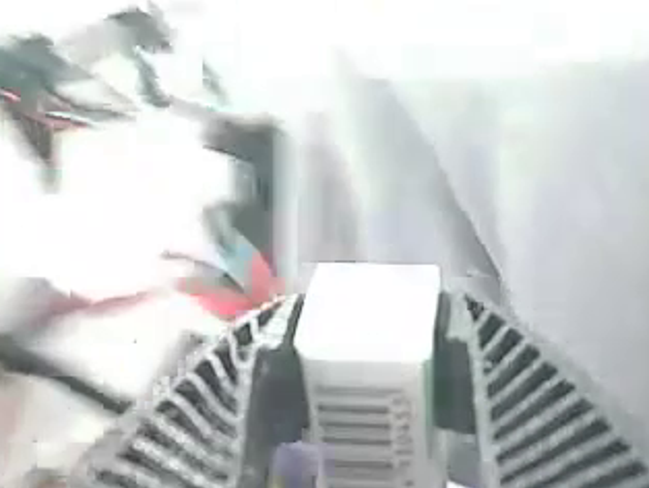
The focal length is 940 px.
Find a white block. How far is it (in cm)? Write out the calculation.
Location: (375, 476)
Opposite edges: (323, 462), (443, 458)
Size in pixels = √((443 - 323)² + (462 - 458)²) = 120 px
Real size ≈ 1.6 cm
Distance = focal length × real size / size in pixels = 940 × 1.6 / 120 = 12.5 cm
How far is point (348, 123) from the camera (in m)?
0.577
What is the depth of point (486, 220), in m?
0.539
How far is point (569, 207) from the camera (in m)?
0.505
